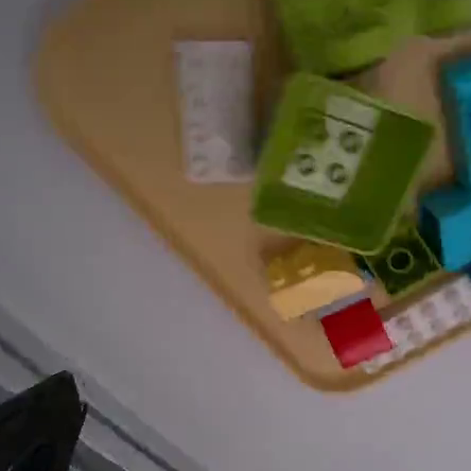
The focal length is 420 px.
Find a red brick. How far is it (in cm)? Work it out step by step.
Pixel: (356, 332)
Edges: (329, 345), (383, 321)
Span in pixels = √((383 - 329)² + (345 - 321)²) = 59 px
True span ≈ 3.4 cm
Depth = focal length × true span / span in pixels = 420 × 3.4 / 59 = 24.2 cm
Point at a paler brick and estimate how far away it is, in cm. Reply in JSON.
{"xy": [319, 294], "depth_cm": 21.7}
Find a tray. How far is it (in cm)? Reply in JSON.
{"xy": [160, 202], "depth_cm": 21.6}
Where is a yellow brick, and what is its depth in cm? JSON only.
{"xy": [303, 266], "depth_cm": 21.5}
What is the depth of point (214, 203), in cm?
21.9
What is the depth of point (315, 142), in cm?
17.6
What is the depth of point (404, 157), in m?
0.172
